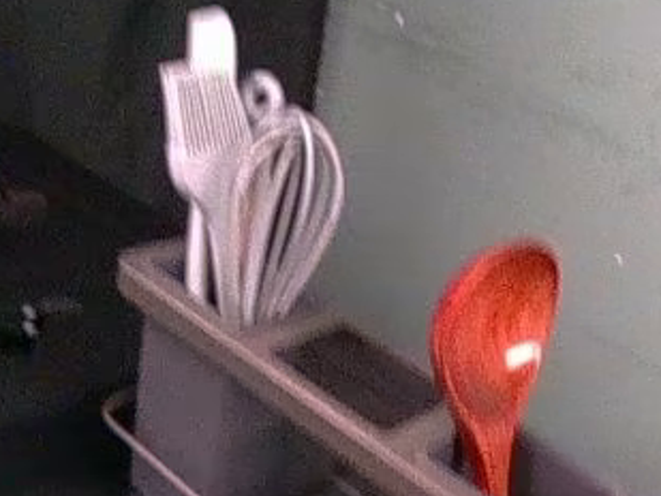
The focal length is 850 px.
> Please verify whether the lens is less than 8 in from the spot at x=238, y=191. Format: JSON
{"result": false}
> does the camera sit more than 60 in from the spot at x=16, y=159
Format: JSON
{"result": false}
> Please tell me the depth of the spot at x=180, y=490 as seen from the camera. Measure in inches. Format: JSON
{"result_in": 14.4}
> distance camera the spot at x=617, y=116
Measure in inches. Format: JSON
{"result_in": 31.2}
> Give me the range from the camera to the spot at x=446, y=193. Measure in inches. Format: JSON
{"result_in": 37.0}
